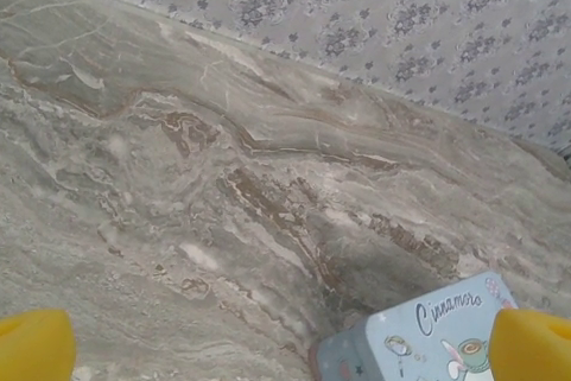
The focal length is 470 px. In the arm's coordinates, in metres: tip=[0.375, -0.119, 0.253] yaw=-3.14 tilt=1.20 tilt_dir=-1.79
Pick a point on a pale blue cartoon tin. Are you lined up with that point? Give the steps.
Pale blue cartoon tin: at (404, 379)
Spot straight below the gripper: below the picture
Error right in the picture ≈ 0.181 m
Error up in the picture ≈ 0.052 m
Picture right, in the arm's axes = (cos(yaw), sin(yaw)) = (cos(-3.14), sin(-3.14)) = (-1.000, -0.002)
Picture up, in the arm's axes = (-sin(yaw), cos(yaw)) = (0.002, -1.000)
Move = error right * picture right + error up * picture up = 0.181 * (-1.000, -0.002) + 0.052 * (0.002, -1.000) = (-0.181, -0.052) m
Goal = tip + move = (0.375, -0.119) + (-0.181, -0.052) = (0.194, -0.171) m
Length of the move = sqrt((-0.181)^2 + (-0.052)^2) = 0.188 m
Lined up (within 0.02 m)? 0.188 >= 0.02, so no
